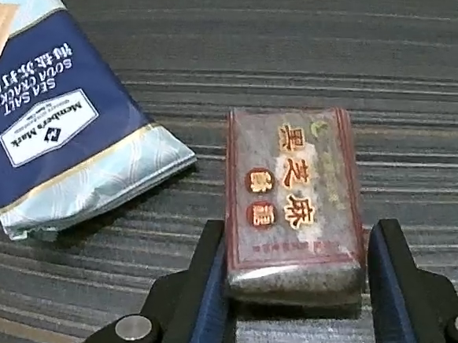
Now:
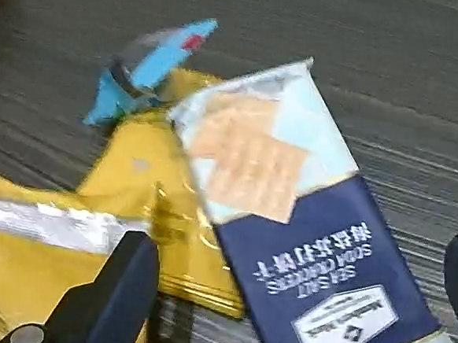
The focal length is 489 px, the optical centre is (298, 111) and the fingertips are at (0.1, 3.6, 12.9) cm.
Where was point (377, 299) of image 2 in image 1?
[77, 101]
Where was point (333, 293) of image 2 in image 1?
[34, 104]
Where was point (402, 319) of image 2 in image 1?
[104, 115]
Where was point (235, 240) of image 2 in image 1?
out of view
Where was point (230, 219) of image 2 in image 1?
out of view
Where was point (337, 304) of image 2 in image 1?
[38, 112]
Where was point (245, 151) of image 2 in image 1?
out of view
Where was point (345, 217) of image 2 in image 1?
[49, 43]
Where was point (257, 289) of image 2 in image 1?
out of view
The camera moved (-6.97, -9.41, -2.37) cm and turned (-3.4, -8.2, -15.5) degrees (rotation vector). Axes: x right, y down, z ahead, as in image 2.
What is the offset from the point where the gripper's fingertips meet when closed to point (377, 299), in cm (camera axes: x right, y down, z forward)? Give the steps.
In image 1: (77, 101)
Lens distortion: noticeable, but triangulation still works here
With the camera's turn undone = (77, 101) rotated by (3.4, 8.2, 15.5) degrees = (169, 26)
Disparity in y = 26 − 299 = -273 px
Pixels from centre = 26 − 111 = -85 px
Depth = (focal length × move down − pixels from centre × move ahead) / disparity = (489 × (-9.41) − (-85) × (-2.37)) / (-273) = (-4601.49 − 201.45) / (-273) = -4802.94 / (-273) = 17.6 cm
Right of the camera ≈ 3.0 cm
Down from the camera ≈ 7.2 cm
Offset = (right, down, depth) − fingertips = (3.0, 7.2, 17.6) − (0.1, 3.6, 12.9) = (2.9, 3.6, 4.7) cm
Between the fingers? no
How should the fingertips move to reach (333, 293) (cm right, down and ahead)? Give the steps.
In image 1: (34, 104)
Lens distortion: noticeable, but triangulation still works here
With the camera's turn undone = (34, 104) rotated by (3.4, 8.2, 15.5) degrees = (131, 19)
Disparity in y = 19 − 293 = -274 px
Pixels from centre = 19 − 111 = -92 px
Depth = (focal length × move down − pixels from centre × move ahead) / disparity = (489 × (-9.41) − (-92) × (-2.37)) / (-274) = (-4601.49 − 218.04) / (-274) = -4819.53 / (-274) = 17.6 cm
Right of the camera ≈ 1.3 cm
Down from the camera ≈ 6.9 cm
Offset = (right, down, depth) − fingertips = (1.3, 6.9, 17.6) − (0.1, 3.6, 12.9) = (1.2, 3.3, 4.7) cm
Between the fingers? no
